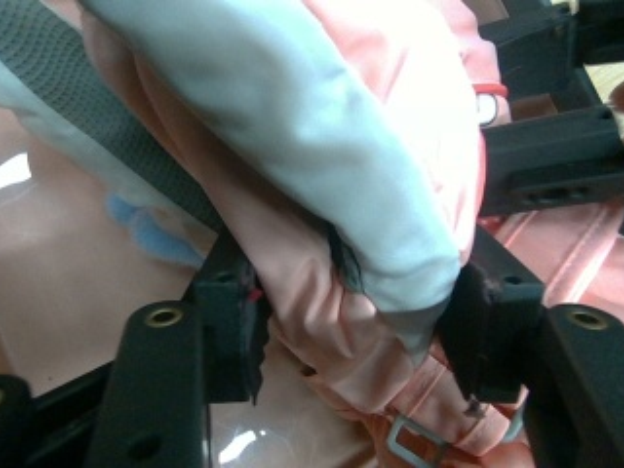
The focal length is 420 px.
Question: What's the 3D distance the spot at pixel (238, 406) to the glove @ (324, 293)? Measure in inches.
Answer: Straight line: 3.3 inches.

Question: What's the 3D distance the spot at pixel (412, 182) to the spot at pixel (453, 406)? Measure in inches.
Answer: Straight line: 2.5 inches.

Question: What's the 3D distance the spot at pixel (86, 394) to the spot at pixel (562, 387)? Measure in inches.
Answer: Straight line: 2.8 inches.

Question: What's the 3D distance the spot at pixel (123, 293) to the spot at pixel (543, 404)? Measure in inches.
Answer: Straight line: 5.1 inches.

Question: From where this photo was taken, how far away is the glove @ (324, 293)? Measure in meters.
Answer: Roughly 0.094 meters from the viewpoint.

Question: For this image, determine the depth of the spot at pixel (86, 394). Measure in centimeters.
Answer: Roughly 6.5 centimeters.

